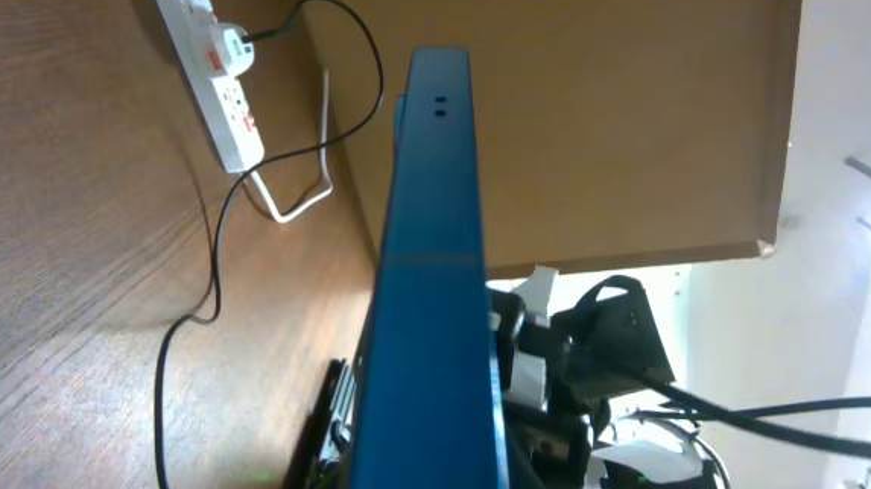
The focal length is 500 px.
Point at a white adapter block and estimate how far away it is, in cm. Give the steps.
Position in the image: (207, 40)
Endpoints: (187, 75), (252, 48)
Size in pixels = sqrt((252 - 187)^2 + (75 - 48)^2) = 70 px
Real size: about 7.0 cm
Distance = focal length * real size / size in pixels = 500 * 7.0 / 70 = 50.0 cm
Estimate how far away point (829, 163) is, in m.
2.479
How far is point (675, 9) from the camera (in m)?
0.793
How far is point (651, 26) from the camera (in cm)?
80.8
